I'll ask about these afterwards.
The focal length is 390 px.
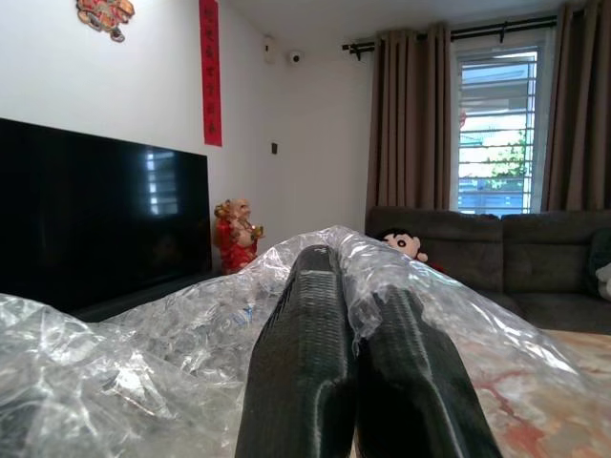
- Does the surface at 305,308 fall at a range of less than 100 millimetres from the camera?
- yes
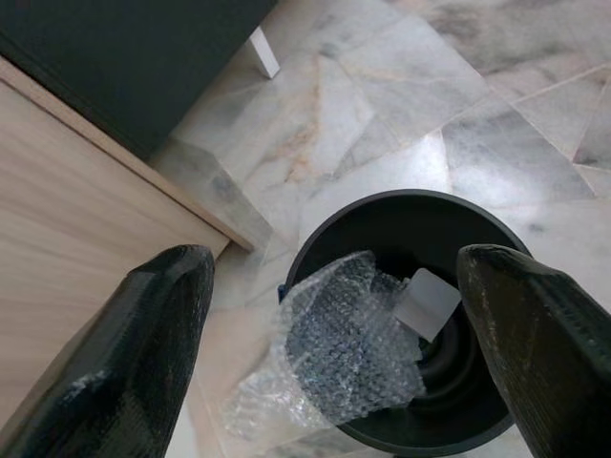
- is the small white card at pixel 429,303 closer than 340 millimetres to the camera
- no
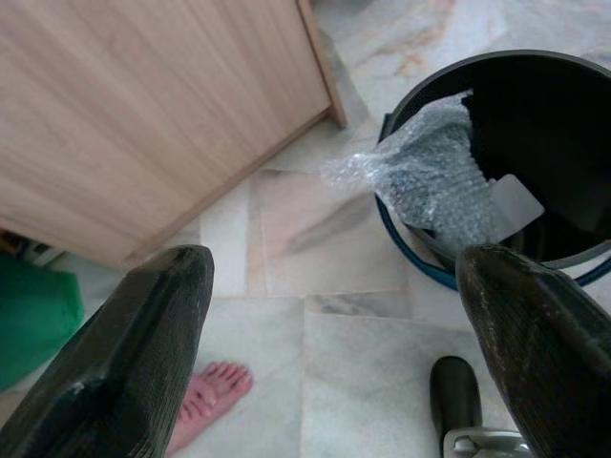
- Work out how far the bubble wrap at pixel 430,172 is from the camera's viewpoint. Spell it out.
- four hundred ninety-eight millimetres
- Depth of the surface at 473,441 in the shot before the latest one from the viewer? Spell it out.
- four hundred four millimetres
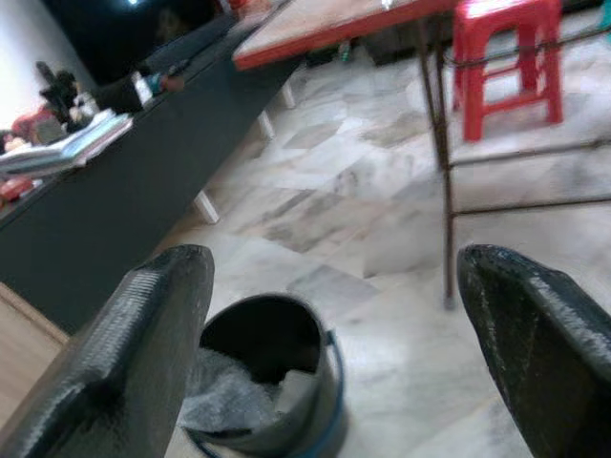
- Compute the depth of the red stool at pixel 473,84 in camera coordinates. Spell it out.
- one thousand three hundred thirty-one millimetres
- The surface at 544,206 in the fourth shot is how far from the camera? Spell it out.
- nine hundred eleven millimetres
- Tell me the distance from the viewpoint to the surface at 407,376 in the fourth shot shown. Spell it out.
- eight hundred sixty-nine millimetres
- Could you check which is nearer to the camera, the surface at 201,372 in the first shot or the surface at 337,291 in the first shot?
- the surface at 337,291 in the first shot
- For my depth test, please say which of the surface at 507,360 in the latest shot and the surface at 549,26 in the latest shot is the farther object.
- the surface at 549,26 in the latest shot
